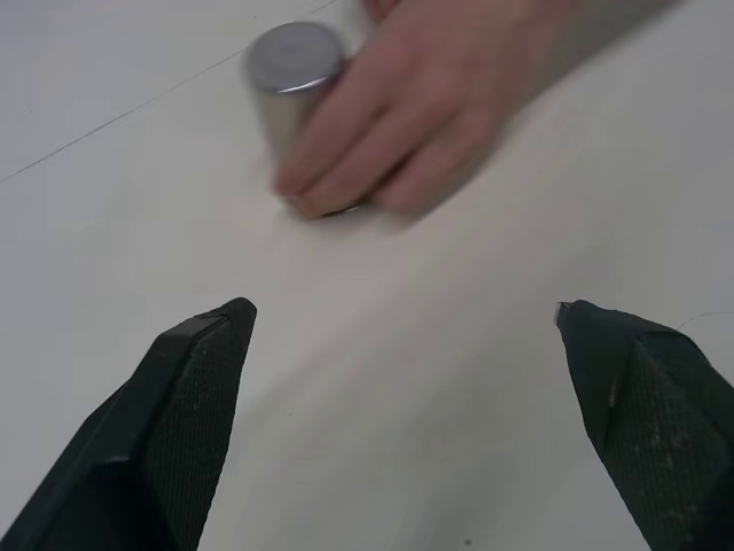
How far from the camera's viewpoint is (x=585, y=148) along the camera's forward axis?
0.814 feet

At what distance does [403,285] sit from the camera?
226 millimetres

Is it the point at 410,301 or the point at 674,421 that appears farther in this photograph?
the point at 410,301

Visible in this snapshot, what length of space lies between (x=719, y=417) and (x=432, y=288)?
0.17 m

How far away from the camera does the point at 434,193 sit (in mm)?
248

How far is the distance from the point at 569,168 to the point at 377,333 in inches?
5.45

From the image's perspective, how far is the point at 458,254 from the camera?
0.756 ft

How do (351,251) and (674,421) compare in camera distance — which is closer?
(674,421)

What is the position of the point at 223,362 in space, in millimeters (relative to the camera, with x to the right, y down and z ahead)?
(-27, 16, 83)

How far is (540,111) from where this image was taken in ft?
0.86

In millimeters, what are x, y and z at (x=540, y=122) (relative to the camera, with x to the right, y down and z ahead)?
(100, -89, 259)

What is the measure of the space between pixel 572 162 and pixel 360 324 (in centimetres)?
14.6

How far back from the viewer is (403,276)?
0.23 meters

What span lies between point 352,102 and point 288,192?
55 mm

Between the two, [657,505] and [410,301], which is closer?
[657,505]

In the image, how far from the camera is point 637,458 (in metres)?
0.07

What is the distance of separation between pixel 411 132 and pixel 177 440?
0.17 metres

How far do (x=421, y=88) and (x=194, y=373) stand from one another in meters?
0.17

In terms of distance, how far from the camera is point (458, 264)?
22.8 cm

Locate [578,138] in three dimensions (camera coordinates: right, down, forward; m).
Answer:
(0.118, -0.078, 0.251)

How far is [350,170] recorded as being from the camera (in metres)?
0.21
